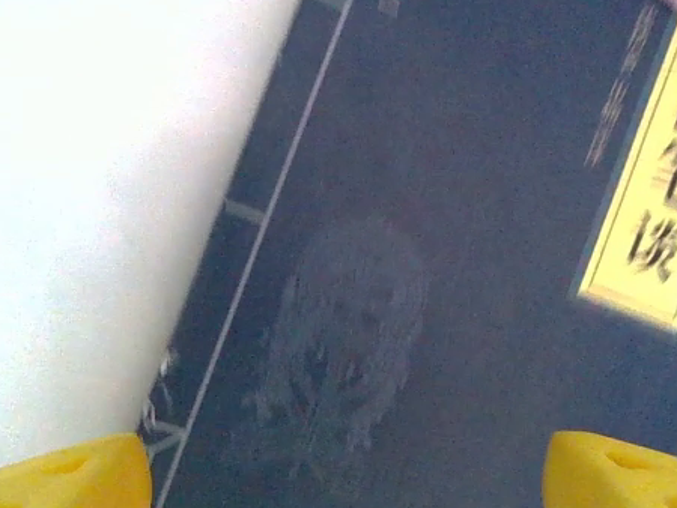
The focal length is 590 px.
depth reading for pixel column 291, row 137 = 12.5 centimetres.
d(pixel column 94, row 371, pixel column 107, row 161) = 4.6 centimetres.
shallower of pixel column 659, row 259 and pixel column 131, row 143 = Pixel column 131, row 143.
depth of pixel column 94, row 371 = 13.0 centimetres.
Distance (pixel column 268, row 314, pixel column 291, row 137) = 3.8 centimetres.
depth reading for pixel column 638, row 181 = 14.5 centimetres.
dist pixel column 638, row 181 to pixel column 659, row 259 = 2.1 centimetres.
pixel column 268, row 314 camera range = 12.6 centimetres.
